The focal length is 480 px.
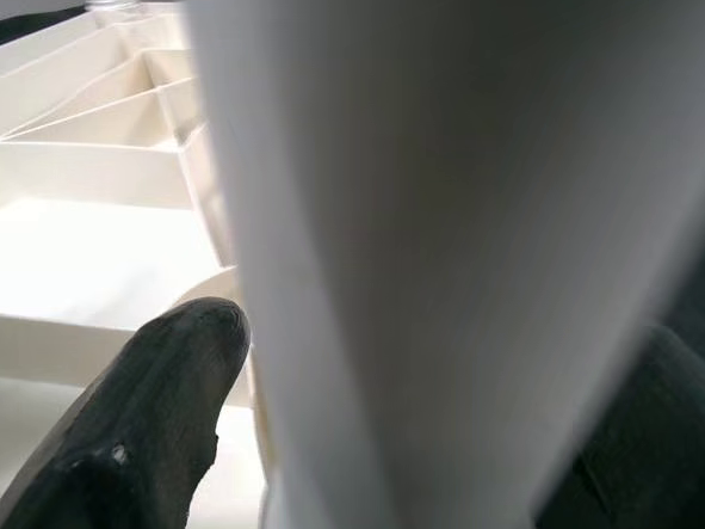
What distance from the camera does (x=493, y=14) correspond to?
3.30 inches

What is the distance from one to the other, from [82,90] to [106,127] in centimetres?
5.5

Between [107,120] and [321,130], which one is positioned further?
[107,120]

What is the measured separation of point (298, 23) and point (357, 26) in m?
0.012

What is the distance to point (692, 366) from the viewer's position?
6.9cm

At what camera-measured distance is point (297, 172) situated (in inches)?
3.20

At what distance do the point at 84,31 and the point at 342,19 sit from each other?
0.420m

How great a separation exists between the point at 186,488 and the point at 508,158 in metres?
0.083

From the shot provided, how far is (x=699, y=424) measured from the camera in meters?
0.063

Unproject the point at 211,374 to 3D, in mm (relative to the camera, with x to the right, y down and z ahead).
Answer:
(-24, 19, 82)

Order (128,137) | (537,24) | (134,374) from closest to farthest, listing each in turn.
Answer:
1. (134,374)
2. (537,24)
3. (128,137)

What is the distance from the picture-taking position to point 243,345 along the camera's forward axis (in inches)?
3.70

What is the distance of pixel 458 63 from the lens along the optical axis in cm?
7.9

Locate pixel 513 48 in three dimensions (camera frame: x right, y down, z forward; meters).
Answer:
(0.028, -0.038, 0.085)

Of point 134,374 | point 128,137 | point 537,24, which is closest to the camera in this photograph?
point 134,374

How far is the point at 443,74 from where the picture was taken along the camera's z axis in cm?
7.8

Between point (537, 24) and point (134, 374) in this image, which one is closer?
point (134, 374)

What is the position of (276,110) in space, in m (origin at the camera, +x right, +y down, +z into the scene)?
(-0.014, -0.027, 0.086)

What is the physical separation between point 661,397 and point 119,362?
0.078 m

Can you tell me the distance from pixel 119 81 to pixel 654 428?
0.349 meters

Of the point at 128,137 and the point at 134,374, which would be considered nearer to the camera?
the point at 134,374

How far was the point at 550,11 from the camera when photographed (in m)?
0.090

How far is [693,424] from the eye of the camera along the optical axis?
0.210 feet
